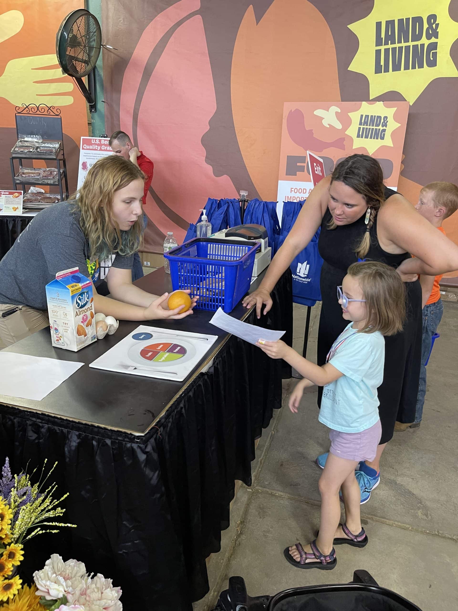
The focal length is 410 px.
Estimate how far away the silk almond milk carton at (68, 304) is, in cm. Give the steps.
Edges: (67, 269), (76, 351)
Physical size ≈ 26.2 cm
Size in pixels = √((76 − 67)² + (351 − 269)²) = 82 px
Depth = focal length × physical size ÷ size in pixels = 410 × 26.2 ÷ 82 = 131.0 cm
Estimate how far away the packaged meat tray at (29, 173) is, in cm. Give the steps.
Edges: (16, 176), (46, 168)
Physical size ≈ 34.0 cm
Size in pixels = √((46 − 16)² + (176 − 168)²) = 31 px
Depth = focal length × physical size ÷ size in pixels = 410 × 34.0 ÷ 31 = 449.7 cm
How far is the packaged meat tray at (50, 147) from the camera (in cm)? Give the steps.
Edges: (36, 147), (60, 149)
Physical size ≈ 26.9 cm
Size in pixels = √((60 − 36)² + (149 − 147)²) = 24 px
Depth = focal length × physical size ÷ size in pixels = 410 × 26.9 ÷ 24 = 459.5 cm
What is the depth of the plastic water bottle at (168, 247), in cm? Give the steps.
Edges: (174, 237), (165, 271)
Physical size ≈ 22.6 cm
Size in pixels = √((174 − 165)² + (271 − 237)²) = 35 px
Depth = focal length × physical size ÷ size in pixels = 410 × 22.6 ÷ 35 = 264.7 cm
